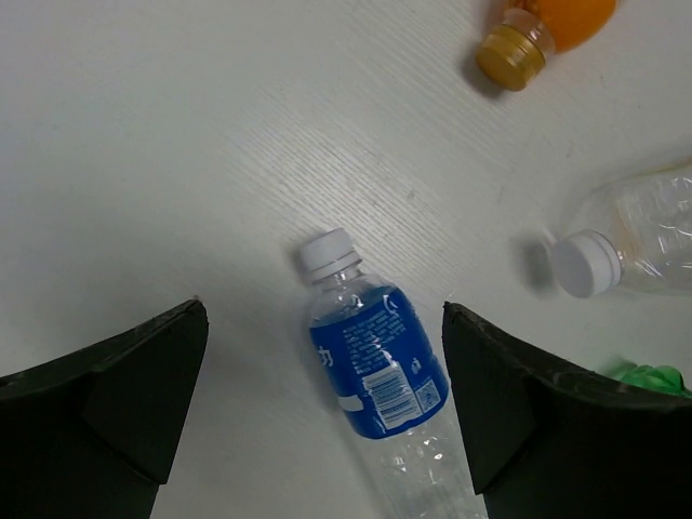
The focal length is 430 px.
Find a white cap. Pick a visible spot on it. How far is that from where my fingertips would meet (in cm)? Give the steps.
Where the fingertips would meet: at (322, 311), depth ≈ 14.9 cm
White cap: at (585, 262), depth ≈ 24.7 cm
Ahead = object depth - fingertip depth = 24.7 - 14.9 = 9.8 cm
Right of the fingertips ≈ 15.0 cm
Down from the fingertips ≈ -1.8 cm
Total distance = √(ahead² + right² + down²) = √(9.8² + 15.0² + (-1.8)²) = 18.0 cm
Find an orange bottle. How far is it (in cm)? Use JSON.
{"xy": [536, 29], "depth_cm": 24.5}
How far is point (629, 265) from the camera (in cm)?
25.1
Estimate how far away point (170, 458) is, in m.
0.120
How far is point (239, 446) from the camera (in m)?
0.274
